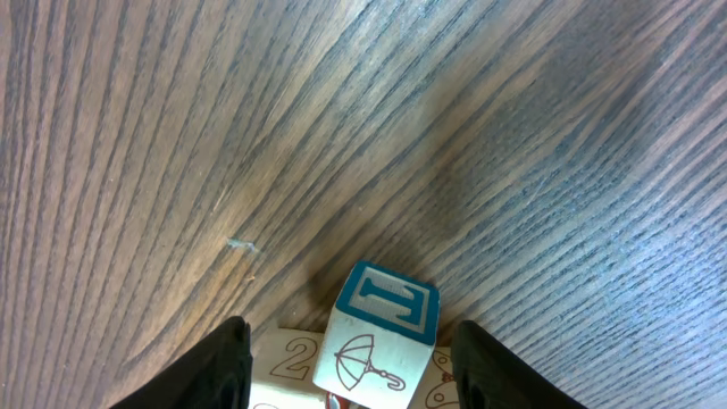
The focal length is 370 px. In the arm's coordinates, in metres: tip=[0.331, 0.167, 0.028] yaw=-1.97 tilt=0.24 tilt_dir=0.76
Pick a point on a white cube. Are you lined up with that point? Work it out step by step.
White cube: pixel (377, 348)
Where the gripper would land: (366, 319)
Error right in the picture ≈ 0.003 m
Error up in the picture ≈ -0.007 m
Picture right, in the arm's axes = (cos(yaw), sin(yaw)) = (cos(-1.97), sin(-1.97)) = (-0.389, -0.921)
Picture up, in the arm's axes = (-sin(yaw), cos(yaw)) = (0.921, -0.389)
Move = error right × picture right + error up × picture up = 0.003 × (-0.389, -0.921) + (-0.007) × (0.921, -0.389) = (-0.008, 0.000) m
New position = tip + move = (0.331, 0.167) + (-0.008, 0.000) = (0.323, 0.167) m
Distance to move = √((-0.008)² + 0.000²) = 0.008 m
Lined up (within 0.02 m)? 0.008 < 0.02, so yes
